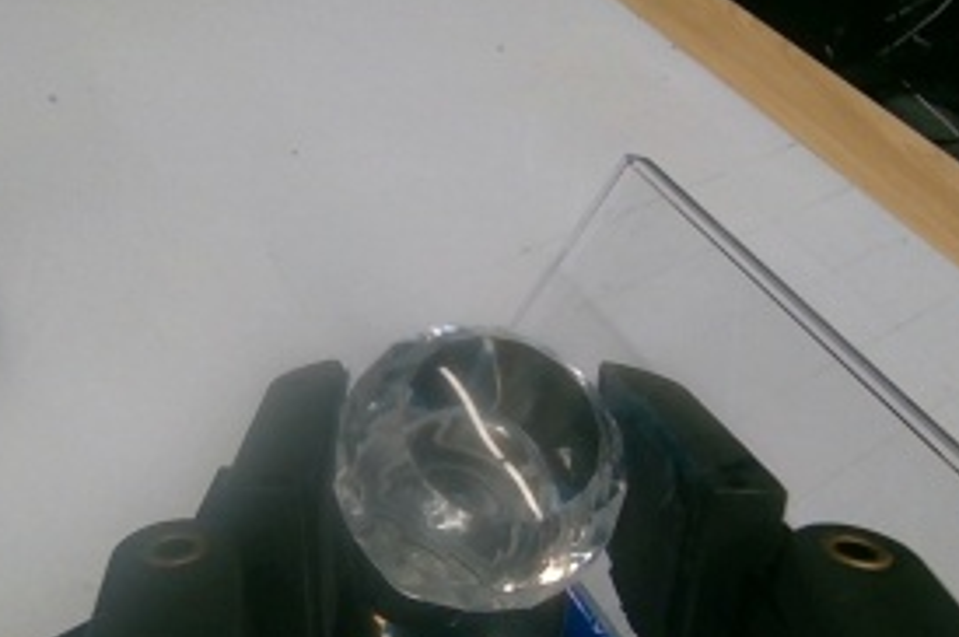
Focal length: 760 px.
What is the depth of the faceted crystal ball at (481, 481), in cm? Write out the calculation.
Real span ≈ 3.5 cm
Opposite edges: (481, 330), (481, 610)
Span in pixels = 610 − 330 = 280 px
Distance = focal length × real span ÷ span in pixels = 760 × 3.5 ÷ 280 = 9.5 cm
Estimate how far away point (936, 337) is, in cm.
27.1
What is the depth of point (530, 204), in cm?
28.7
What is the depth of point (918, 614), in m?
0.06
